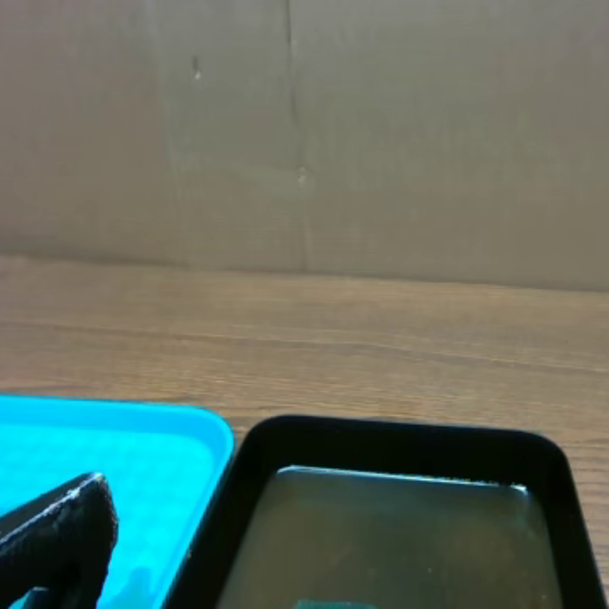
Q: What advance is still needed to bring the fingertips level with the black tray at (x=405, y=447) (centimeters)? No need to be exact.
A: Approx. 20 centimeters.
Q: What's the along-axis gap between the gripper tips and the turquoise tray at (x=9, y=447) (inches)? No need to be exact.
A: Still 9 inches.
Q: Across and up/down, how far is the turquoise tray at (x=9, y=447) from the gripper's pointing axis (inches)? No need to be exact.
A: The gripper should go 10 inches left and 7 inches down.
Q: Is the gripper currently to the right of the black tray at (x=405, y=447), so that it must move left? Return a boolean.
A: False
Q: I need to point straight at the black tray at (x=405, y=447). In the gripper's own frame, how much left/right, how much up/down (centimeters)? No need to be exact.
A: In the gripper's own frame, pointing the fingers straight at the black tray at (x=405, y=447) calls for a shift of 2 centimeters right and 15 centimeters down.
